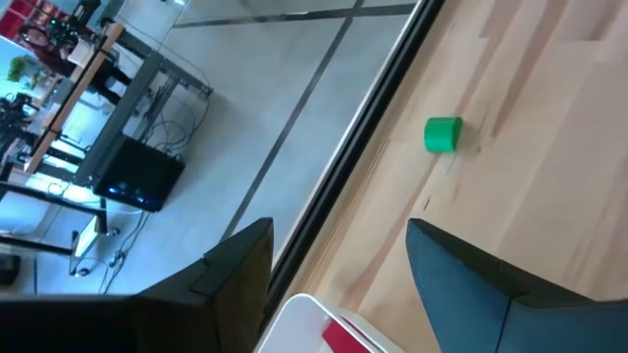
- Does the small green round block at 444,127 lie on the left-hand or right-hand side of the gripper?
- Right, as far as I can tell.
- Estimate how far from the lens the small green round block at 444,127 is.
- The camera is 32.7 centimetres from the small green round block at 444,127.
